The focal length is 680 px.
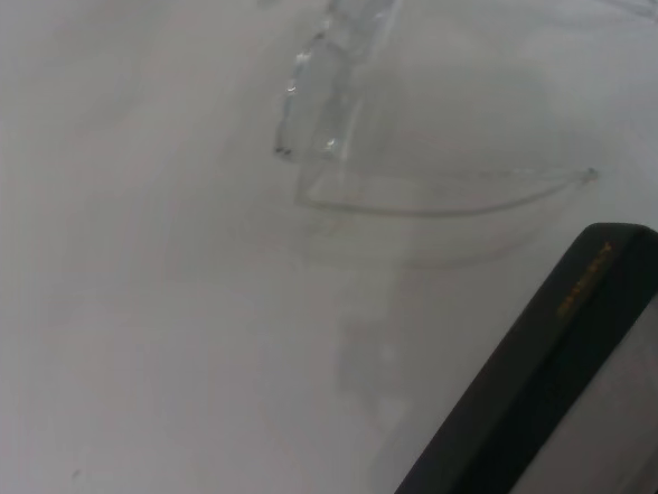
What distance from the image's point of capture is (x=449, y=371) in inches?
12.68

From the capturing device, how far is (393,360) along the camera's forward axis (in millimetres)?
335

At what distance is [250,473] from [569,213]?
8.13 inches

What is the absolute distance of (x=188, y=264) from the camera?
405 mm

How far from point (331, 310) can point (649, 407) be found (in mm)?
153

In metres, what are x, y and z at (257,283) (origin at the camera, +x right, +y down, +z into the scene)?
(-0.040, 0.021, 0.380)

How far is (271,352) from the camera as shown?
0.366m

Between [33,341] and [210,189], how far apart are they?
16.2 centimetres

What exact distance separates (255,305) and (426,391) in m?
0.108

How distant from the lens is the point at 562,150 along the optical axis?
322 millimetres

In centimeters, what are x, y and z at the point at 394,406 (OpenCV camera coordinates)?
(3.2, 7.7, 33.0)

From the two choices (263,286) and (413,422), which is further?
(263,286)

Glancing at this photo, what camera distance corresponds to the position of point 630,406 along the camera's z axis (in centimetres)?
27.9

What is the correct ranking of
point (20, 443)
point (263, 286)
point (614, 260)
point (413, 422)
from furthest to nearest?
point (20, 443), point (263, 286), point (413, 422), point (614, 260)

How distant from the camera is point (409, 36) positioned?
0.372 meters

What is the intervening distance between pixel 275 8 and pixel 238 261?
0.157 m

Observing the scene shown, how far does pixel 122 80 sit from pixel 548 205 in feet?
0.972

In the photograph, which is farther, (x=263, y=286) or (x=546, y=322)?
(x=263, y=286)

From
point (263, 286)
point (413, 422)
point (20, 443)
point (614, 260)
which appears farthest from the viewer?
point (20, 443)

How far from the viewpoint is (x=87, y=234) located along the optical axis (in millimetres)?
447

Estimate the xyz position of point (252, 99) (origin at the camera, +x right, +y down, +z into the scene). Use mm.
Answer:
(-46, -89, 411)

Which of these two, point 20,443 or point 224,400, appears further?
point 20,443

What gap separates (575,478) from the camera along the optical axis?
0.925ft
